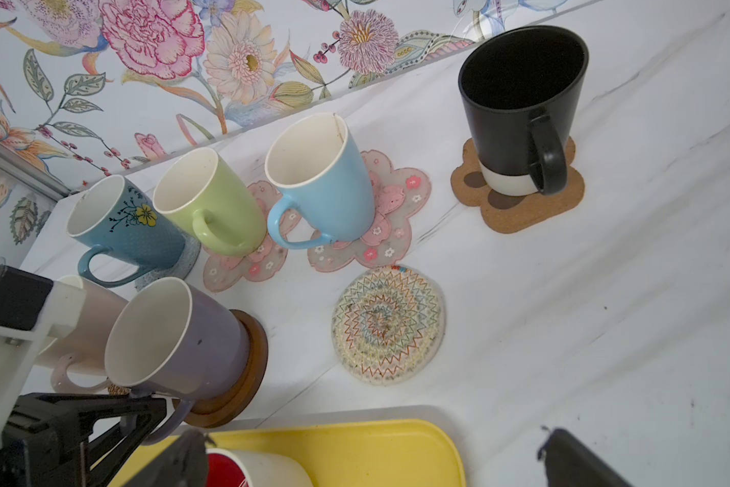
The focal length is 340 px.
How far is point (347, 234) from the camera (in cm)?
35.2
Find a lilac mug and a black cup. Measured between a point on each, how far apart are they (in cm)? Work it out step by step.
Lilac mug: pixel (185, 370), depth ~ 27.5 cm
Black cup: pixel (522, 75), depth ~ 29.1 cm
Offset across the image ~ 36.0 cm
Depth offset = 29.1 - 27.5 = 1.6 cm
Total distance = sqrt(offset across the image**2 + depth offset**2) = sqrt(36.0**2 + 1.6**2) = 36.0 cm
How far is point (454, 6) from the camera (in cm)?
47.0
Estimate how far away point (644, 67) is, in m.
0.344
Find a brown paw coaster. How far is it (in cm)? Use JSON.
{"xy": [511, 213], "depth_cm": 31.4}
